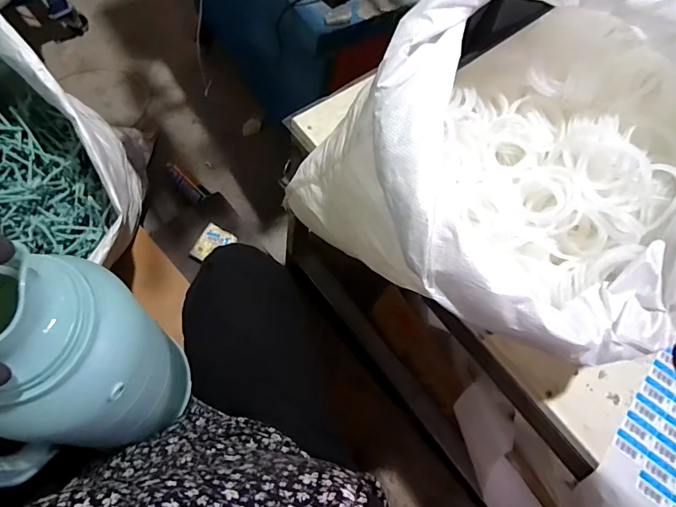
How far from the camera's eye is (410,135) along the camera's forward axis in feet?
1.316

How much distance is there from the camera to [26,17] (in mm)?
1359

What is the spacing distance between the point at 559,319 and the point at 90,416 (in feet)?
1.325

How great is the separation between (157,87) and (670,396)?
147.8 centimetres

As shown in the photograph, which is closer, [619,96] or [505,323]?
[505,323]

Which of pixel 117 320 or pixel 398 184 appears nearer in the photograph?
pixel 117 320

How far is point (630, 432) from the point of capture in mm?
555

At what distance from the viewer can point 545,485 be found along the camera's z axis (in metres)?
0.752

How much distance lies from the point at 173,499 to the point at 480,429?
0.584 meters

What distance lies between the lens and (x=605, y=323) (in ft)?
1.434

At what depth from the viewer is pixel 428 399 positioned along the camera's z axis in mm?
951

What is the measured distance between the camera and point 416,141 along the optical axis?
0.399 metres

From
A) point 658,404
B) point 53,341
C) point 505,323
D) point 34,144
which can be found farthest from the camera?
point 34,144

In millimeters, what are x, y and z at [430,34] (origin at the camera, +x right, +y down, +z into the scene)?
(81, -201, 416)

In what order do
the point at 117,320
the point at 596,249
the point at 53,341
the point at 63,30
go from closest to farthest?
1. the point at 53,341
2. the point at 117,320
3. the point at 596,249
4. the point at 63,30

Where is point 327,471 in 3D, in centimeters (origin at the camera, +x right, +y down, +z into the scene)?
(-1.0, 16.0, 31.8)

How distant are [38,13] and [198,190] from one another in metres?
0.891

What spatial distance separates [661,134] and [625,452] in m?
0.353

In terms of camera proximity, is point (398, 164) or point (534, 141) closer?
point (398, 164)

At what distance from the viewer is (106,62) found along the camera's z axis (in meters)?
1.388

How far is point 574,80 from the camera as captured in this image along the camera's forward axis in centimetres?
49.2

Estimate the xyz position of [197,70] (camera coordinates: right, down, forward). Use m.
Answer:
(-0.415, -0.533, 1.220)

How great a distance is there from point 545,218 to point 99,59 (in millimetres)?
1508
